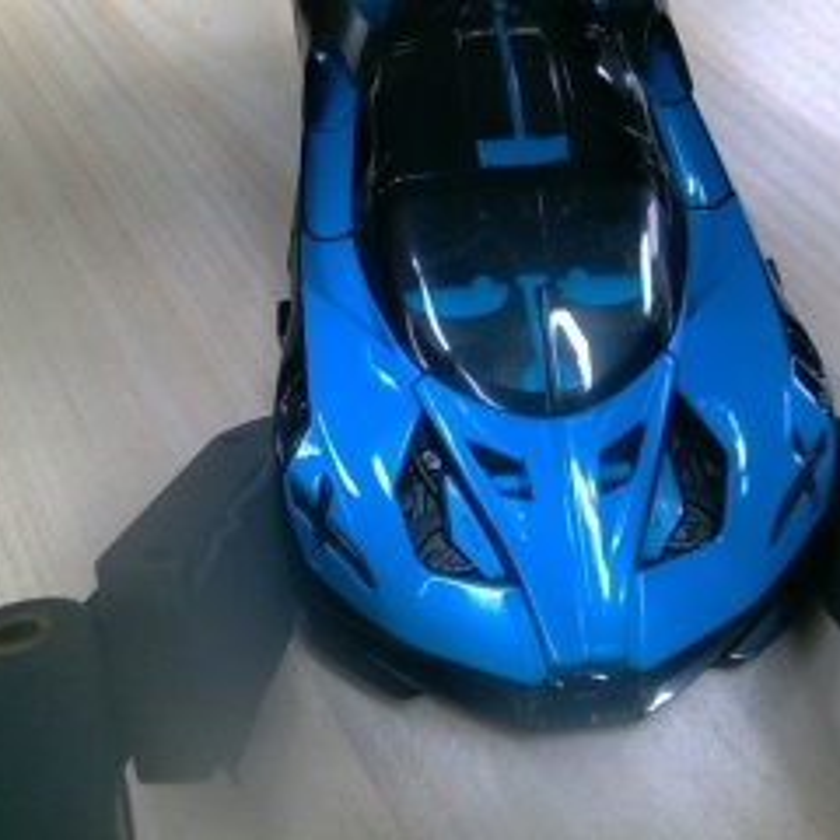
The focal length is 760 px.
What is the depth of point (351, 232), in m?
0.099
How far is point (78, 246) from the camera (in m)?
0.135
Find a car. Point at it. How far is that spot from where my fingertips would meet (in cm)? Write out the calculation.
Where the fingertips would meet: pixel (552, 463), depth ~ 11.2 cm
Car: pixel (551, 411), depth ~ 8.9 cm
Forward = object depth - fingertip depth = 8.9 - 11.2 = -2.3 cm
Right of the fingertips ~ -0.2 cm
Down from the fingertips ~ -0.7 cm
Total distance = sqrt(forward**2 + right**2 + down**2) = sqrt((-2.3)**2 + (-0.2)**2 + (-0.7)**2) = 2.4 cm
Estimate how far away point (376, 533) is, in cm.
8.4
